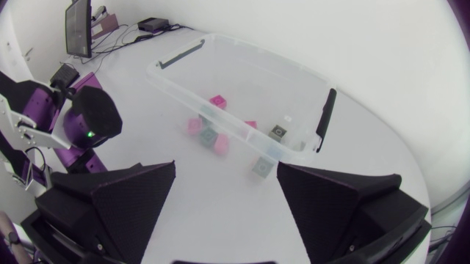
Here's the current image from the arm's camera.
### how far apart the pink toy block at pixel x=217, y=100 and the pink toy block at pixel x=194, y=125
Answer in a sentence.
Measured point to point, the pink toy block at pixel x=217, y=100 and the pink toy block at pixel x=194, y=125 are 8.6 cm apart.

